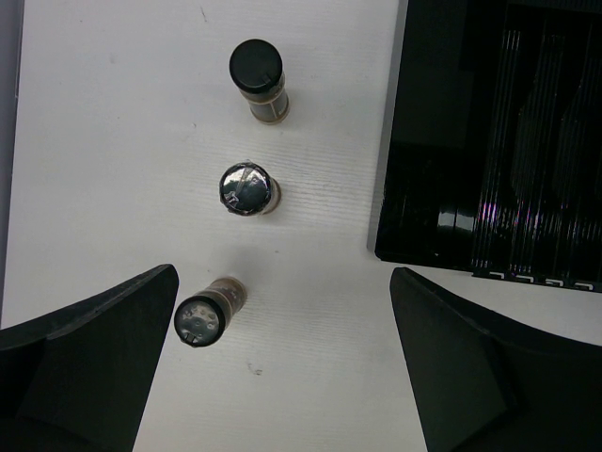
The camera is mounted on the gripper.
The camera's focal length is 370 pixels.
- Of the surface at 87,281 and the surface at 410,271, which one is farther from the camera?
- the surface at 87,281
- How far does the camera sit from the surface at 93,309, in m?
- 0.095 m
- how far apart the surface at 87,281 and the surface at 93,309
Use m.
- 0.348 m
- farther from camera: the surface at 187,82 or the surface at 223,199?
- the surface at 187,82
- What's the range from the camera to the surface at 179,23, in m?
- 0.382 m
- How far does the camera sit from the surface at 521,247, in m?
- 0.361 m
